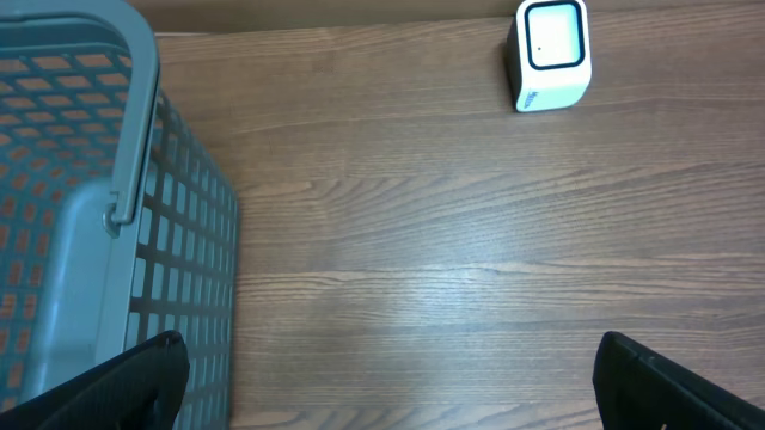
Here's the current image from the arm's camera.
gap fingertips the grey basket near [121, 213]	21 cm.
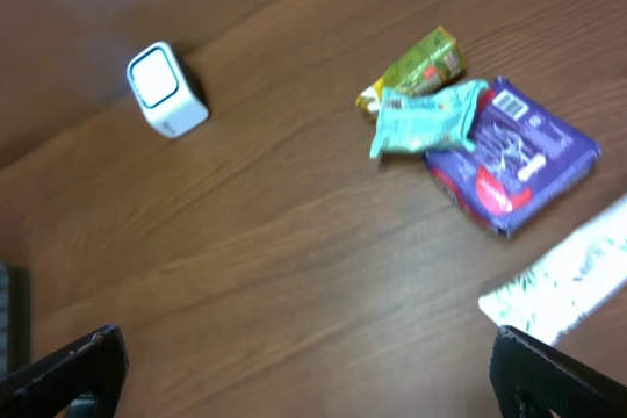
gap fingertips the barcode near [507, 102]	40 cm.
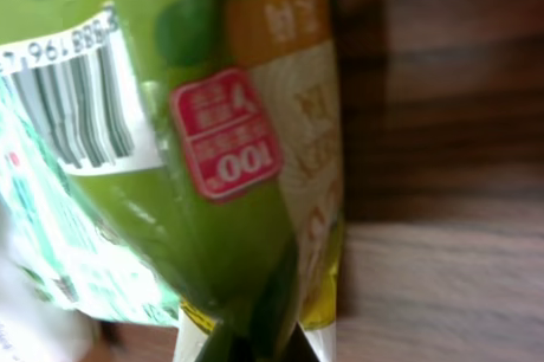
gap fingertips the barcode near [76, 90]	7 cm.
